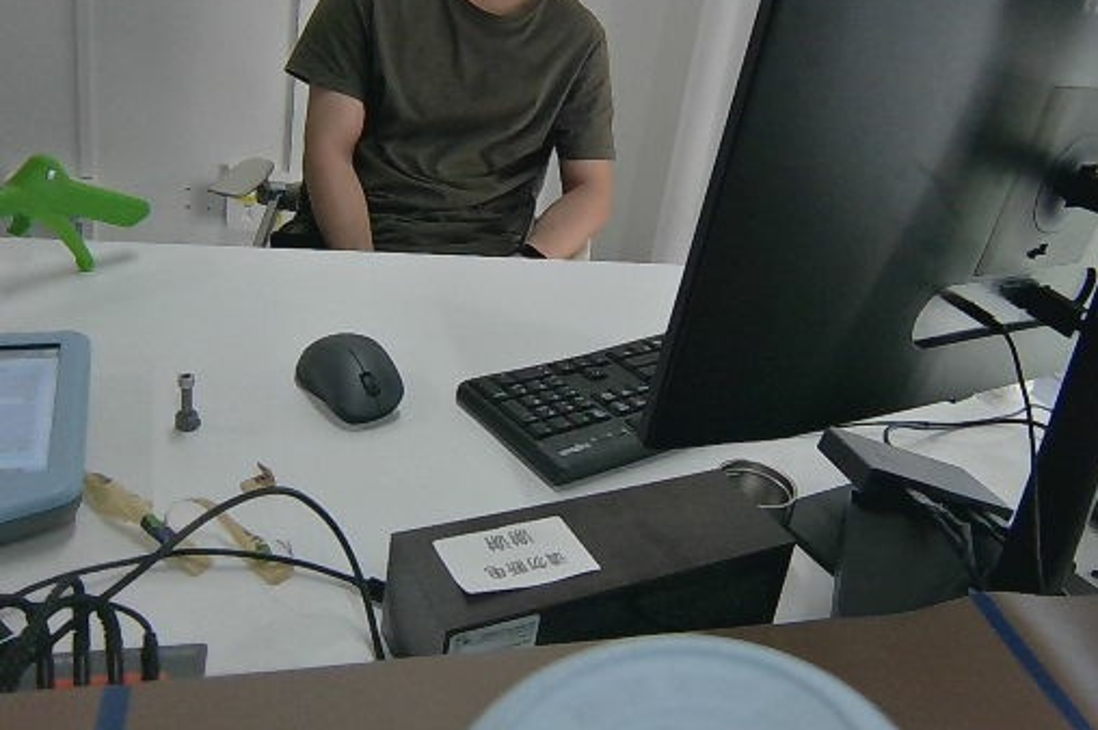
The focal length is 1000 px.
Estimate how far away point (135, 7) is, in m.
2.02
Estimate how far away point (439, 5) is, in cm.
153.6
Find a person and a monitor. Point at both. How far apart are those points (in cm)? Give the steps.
Person: at (465, 89), depth ≈ 154.2 cm
Monitor: at (936, 176), depth ≈ 53.9 cm
Offset in the image plane ≈ 44.7 cm
Depth offset = 154.2 - 53.9 = 100.3 cm
Total distance = √(offset in the image plane² + depth offset²) = √(44.7² + 100.3²) = 109.8 cm
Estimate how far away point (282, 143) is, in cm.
221.7
